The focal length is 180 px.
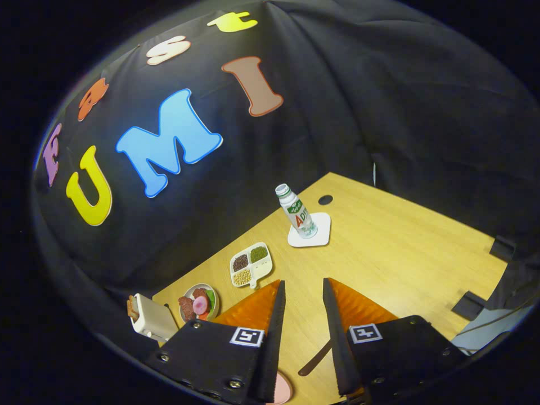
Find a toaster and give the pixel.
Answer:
(153, 318)

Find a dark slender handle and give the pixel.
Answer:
[315, 360]

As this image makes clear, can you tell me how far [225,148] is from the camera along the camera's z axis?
597 mm

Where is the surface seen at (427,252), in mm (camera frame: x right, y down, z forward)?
(340, 127, 280)

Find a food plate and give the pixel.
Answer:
(198, 302)

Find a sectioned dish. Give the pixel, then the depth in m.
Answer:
(250, 264), 0.522 m

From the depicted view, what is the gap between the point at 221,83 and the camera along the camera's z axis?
1.694 feet

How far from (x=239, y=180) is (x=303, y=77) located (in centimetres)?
53.9

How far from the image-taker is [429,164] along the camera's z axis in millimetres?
400

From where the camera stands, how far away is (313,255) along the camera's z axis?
1.547 feet

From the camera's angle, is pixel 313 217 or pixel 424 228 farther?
pixel 313 217

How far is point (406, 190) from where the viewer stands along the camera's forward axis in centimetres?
56.1

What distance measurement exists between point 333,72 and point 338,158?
0.444 m

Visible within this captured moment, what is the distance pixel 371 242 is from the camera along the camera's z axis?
402 millimetres

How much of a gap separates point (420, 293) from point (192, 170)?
0.733m

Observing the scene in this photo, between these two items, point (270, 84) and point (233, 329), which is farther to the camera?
point (270, 84)

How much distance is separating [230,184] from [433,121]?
68.7cm

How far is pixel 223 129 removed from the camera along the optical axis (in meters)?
0.575

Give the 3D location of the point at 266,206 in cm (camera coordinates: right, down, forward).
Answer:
(-1.5, 1.6, 71.1)

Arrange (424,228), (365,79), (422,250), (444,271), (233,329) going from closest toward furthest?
(233,329)
(444,271)
(422,250)
(424,228)
(365,79)

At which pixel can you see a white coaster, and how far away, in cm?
(322, 234), 50.8 cm

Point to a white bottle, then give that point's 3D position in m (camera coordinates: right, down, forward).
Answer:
(297,211), at (0.071, 0.026, 0.478)

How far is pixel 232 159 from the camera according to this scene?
0.616m
